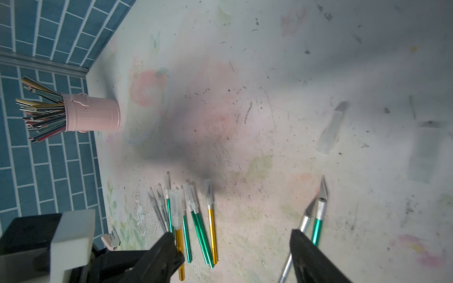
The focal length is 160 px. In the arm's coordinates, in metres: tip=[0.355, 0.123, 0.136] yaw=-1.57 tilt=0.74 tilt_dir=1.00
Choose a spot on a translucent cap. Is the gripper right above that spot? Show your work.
Translucent cap: pixel (208, 186)
Where the gripper would land: (292, 184)
Gap right in the image ≈ -0.135 m
Gap up in the image ≈ -0.029 m
Image right, in the arm's axes = (cos(yaw), sin(yaw)) = (cos(-1.57), sin(-1.57)) = (0.001, -1.000)
Image up, in the arm's axes = (-sin(yaw), cos(yaw)) = (1.000, 0.001)
Move = gap right * image right + gap up * image up = -0.135 * (0.001, -1.000) + (-0.029) * (1.000, 0.001) = (-0.029, 0.135) m
Target = tip + move = (0.355, 0.123) + (-0.029, 0.135) = (0.326, 0.258) m
Length of the move = sqrt((-0.029)^2 + 0.135^2) = 0.138 m
Lined up (within 0.02 m)? 0.138 >= 0.02, so no
